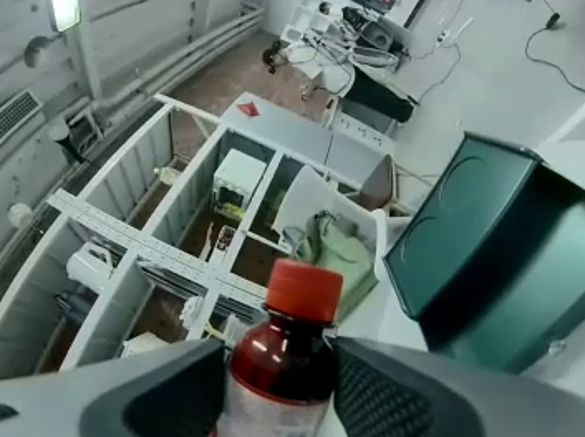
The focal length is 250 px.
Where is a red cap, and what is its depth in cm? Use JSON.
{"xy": [305, 292], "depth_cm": 9.4}
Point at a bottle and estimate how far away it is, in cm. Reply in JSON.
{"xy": [284, 366], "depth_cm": 8.7}
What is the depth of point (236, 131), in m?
1.618
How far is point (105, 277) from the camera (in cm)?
100.8
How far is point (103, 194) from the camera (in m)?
1.286
